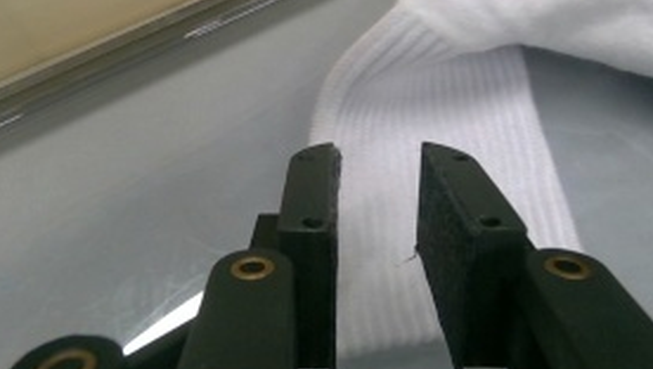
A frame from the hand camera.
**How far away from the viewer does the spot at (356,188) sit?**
128mm

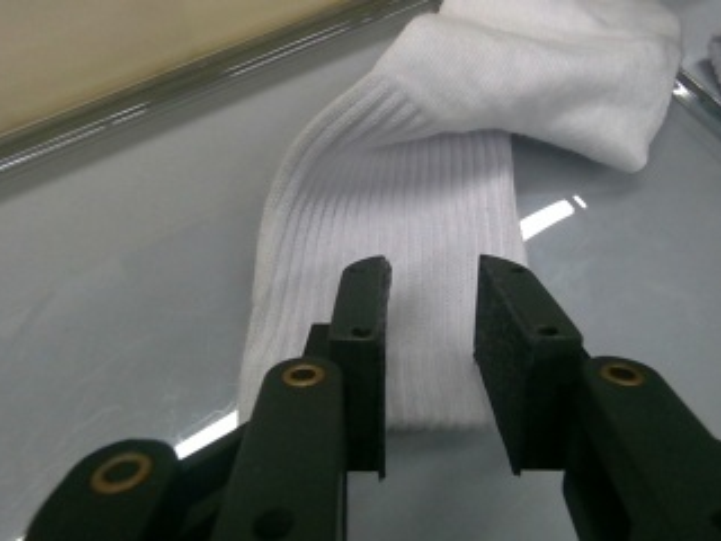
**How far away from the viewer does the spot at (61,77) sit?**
139mm

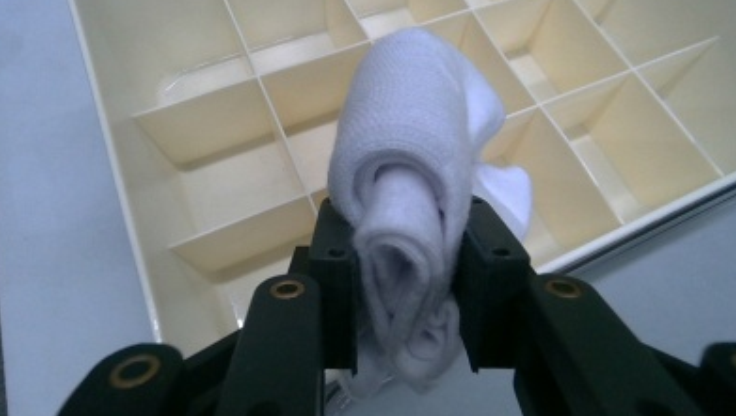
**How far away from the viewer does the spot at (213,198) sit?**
209mm

